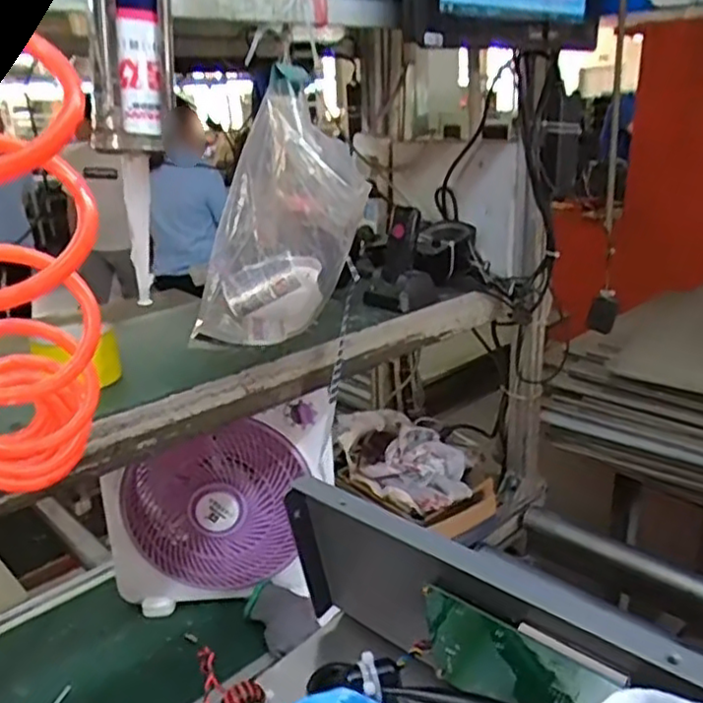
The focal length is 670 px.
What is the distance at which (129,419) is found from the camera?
684mm

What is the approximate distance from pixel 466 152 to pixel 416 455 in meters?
0.535

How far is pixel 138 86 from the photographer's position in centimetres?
43.3

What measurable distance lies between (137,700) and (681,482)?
3.004 ft

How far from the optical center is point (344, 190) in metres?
0.650

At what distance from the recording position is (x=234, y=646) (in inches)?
36.20

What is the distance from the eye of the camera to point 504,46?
37.47 inches

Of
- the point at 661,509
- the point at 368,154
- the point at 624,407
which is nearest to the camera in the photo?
the point at 624,407

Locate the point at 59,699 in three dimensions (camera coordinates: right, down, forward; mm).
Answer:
(-367, 438, 847)

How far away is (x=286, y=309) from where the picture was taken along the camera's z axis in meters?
0.712

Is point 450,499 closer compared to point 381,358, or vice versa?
point 381,358

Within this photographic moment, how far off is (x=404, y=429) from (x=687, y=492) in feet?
1.658

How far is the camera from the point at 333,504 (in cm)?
42.7

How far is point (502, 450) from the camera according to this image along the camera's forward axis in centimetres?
127.1

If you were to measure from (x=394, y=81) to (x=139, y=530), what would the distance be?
92.8 cm

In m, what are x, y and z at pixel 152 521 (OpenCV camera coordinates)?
(-0.284, 0.242, 0.959)

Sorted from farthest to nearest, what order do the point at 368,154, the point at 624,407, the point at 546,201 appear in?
the point at 368,154, the point at 624,407, the point at 546,201

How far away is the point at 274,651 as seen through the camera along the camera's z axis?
35.04 inches

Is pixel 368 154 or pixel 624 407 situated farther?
pixel 368 154

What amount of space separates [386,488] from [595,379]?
1.416 ft

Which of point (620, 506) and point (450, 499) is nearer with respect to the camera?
point (450, 499)

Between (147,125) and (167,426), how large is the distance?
362 mm

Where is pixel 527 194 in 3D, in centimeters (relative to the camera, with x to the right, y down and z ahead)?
(29.5, -26.3, 112.9)
